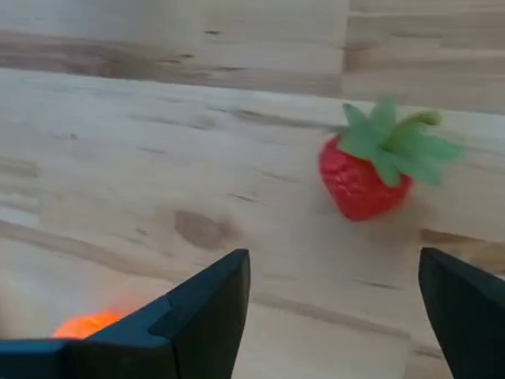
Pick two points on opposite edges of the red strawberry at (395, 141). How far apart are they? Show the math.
True size ~ 4.6 cm
Edges: (323, 183), (439, 117)
Apparent size = sqrt((439 - 323)**2 + (183 - 117)**2) = 133 px
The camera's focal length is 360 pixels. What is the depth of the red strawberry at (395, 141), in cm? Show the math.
Distance from the camera = focal length * true size / apparent size = 360 * 4.6 / 133 = 12.5 cm
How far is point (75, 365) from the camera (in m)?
0.037
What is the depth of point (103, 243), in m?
0.194
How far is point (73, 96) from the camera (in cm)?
18.2
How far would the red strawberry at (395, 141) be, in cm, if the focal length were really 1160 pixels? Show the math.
Distance from the camera = focal length * true size / apparent size = 1160 * 4.6 / 133 = 40.1 cm
